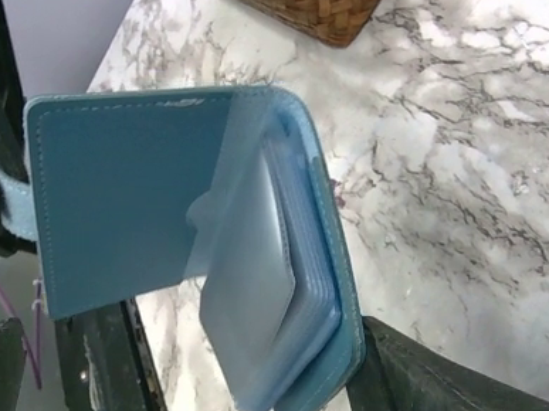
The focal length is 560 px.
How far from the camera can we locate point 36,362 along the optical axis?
0.624 meters

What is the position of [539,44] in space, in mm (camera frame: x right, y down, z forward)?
(121, -73, 279)

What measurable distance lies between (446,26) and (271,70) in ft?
0.495

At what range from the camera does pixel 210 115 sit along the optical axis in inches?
6.00

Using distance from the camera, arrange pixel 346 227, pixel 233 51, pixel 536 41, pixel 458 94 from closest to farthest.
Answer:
pixel 536 41 → pixel 458 94 → pixel 346 227 → pixel 233 51

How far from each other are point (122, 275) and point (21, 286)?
2.166ft

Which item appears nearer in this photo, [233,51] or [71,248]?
[71,248]

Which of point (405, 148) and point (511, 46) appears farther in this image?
point (405, 148)

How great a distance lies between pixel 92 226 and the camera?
155 millimetres

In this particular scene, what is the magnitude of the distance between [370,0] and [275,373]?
0.931ft

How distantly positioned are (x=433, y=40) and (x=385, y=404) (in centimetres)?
25.6

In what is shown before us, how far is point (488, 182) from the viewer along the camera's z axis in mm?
274

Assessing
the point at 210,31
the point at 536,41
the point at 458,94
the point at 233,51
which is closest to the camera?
the point at 536,41

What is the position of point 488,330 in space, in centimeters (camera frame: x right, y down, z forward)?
(9.2, 5.5, 24.9)

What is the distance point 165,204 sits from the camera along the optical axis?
164 millimetres

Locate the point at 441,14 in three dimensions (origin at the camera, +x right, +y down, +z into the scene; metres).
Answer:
(0.091, -0.104, 0.329)

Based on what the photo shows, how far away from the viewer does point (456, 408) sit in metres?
0.085

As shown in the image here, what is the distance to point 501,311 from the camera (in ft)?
0.814

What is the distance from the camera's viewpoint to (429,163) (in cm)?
30.2

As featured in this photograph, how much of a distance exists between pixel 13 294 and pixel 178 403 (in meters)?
0.491

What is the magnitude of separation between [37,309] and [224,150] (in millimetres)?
604

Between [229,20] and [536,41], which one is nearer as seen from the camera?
[536,41]

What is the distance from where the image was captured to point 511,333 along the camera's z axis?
0.242 metres
